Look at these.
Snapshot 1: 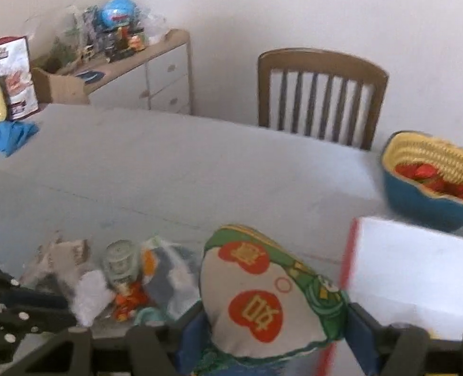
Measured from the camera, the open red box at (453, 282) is 31.1 cm away.
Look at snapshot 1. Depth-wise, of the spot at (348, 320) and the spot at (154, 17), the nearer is the spot at (348, 320).
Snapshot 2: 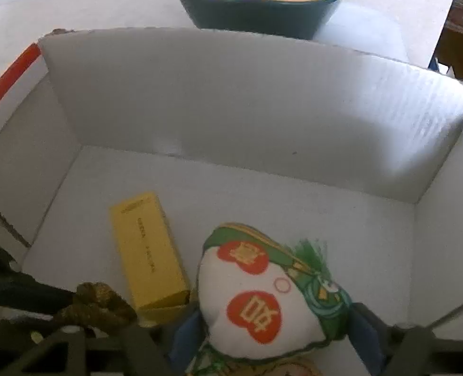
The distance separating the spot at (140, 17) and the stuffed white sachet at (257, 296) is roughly 42.0 cm.
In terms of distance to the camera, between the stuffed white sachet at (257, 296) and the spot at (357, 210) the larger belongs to the spot at (357, 210).
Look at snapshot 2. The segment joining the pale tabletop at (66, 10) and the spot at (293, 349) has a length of 58.1 cm.
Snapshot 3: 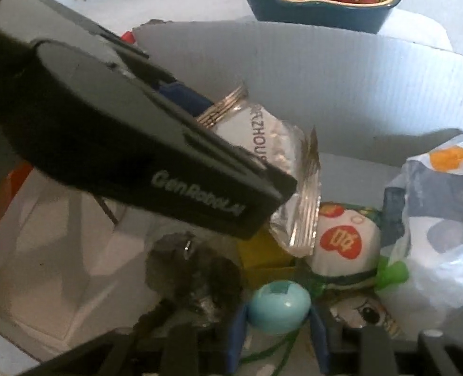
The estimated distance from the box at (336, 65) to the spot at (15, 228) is 21.6 cm.
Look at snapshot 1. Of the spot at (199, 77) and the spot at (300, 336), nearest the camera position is the spot at (300, 336).
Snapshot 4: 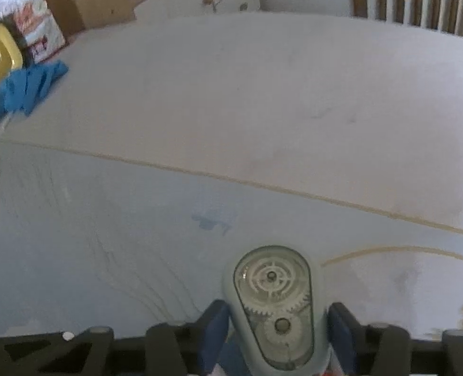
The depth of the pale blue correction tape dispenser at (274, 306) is 12.7 cm.
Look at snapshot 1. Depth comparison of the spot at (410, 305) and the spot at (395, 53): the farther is the spot at (395, 53).
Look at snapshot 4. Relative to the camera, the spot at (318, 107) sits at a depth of 32.0 cm.
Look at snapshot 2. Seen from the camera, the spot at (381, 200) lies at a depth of 23.4 cm.
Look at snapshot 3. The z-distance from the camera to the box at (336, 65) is 21.3 cm.
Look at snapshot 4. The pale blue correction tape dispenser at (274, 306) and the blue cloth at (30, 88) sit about 54.4 cm from each other.
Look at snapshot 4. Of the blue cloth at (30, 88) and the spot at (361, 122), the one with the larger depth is the blue cloth at (30, 88).
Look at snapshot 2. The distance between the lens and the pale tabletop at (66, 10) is 47.6 cm.
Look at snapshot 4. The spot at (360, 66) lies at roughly 34.9 cm from the camera.
